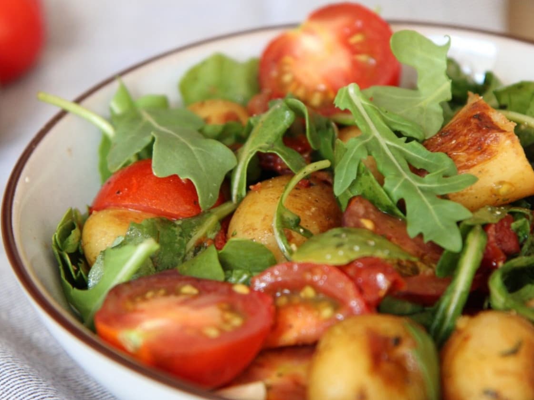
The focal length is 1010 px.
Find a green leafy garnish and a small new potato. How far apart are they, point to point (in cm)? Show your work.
Green leafy garnish: pixel (402, 175), depth ≈ 28.7 cm
Small new potato: pixel (368, 372), depth ≈ 23.2 cm
Offset across the image ≈ 5.0 cm
Depth offset = 28.7 - 23.2 = 5.5 cm
Distance = √(offset across the image² + depth offset²) = √(5.0² + 5.5²) = 7.4 cm
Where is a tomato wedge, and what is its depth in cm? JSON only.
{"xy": [186, 324], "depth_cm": 24.9}
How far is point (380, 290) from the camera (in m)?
0.256
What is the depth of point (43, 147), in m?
0.331
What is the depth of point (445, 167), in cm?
28.6
